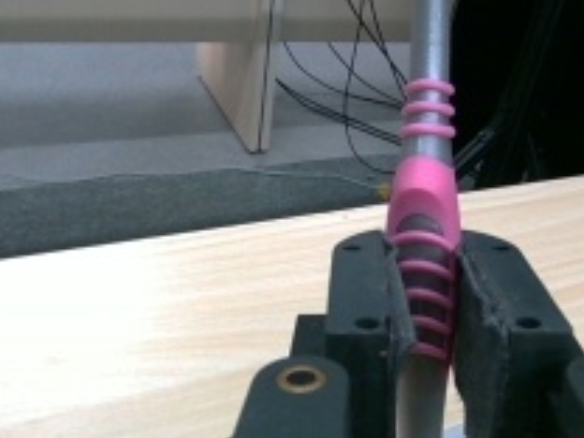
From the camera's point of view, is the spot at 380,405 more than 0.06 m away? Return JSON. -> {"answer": true}
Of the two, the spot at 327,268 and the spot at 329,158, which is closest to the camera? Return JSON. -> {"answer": "spot at 327,268"}
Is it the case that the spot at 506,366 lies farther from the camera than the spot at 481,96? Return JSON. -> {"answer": false}
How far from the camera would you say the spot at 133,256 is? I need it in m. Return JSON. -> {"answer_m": 0.382}
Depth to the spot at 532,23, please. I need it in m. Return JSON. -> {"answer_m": 1.222}
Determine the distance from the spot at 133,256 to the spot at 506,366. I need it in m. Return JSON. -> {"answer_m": 0.332}
